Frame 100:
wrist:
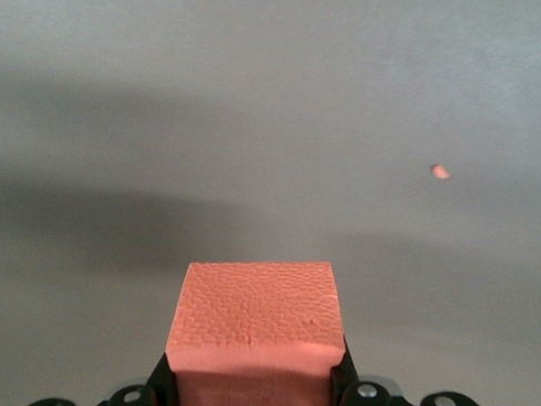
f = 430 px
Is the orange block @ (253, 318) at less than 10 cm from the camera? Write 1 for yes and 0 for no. 0
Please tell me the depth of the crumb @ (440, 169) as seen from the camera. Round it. 31 cm
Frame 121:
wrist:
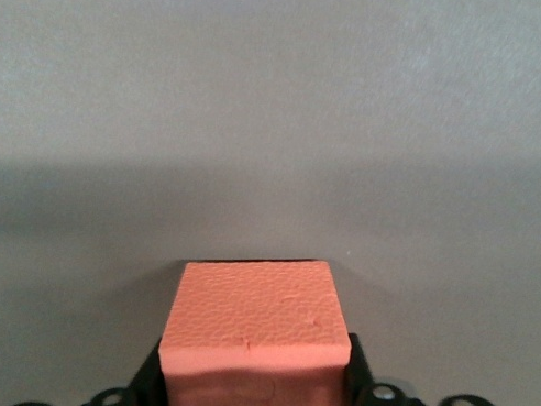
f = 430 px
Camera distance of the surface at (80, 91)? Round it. 18 cm
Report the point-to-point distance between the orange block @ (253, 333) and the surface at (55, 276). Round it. 10 cm
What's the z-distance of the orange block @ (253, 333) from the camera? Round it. 14 cm
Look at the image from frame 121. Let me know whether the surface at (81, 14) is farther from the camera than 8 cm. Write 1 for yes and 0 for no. 1
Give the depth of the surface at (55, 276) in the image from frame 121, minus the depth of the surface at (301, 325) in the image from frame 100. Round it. 5 cm
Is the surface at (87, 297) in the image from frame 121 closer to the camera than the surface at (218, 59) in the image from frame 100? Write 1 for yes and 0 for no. 1
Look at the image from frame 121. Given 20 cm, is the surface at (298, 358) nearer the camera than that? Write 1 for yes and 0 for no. 1
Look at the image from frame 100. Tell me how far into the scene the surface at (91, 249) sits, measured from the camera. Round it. 34 cm
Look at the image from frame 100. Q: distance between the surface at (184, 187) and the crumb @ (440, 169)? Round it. 19 cm
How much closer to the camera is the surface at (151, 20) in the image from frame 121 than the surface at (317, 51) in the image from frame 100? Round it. 12 cm
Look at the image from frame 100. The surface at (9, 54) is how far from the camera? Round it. 30 cm
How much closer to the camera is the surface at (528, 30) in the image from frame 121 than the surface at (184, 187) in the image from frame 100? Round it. 16 cm
